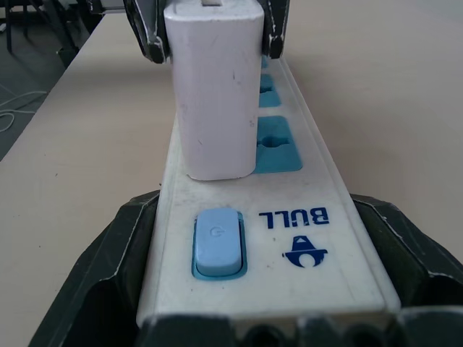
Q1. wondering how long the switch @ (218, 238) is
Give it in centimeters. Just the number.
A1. 1.7

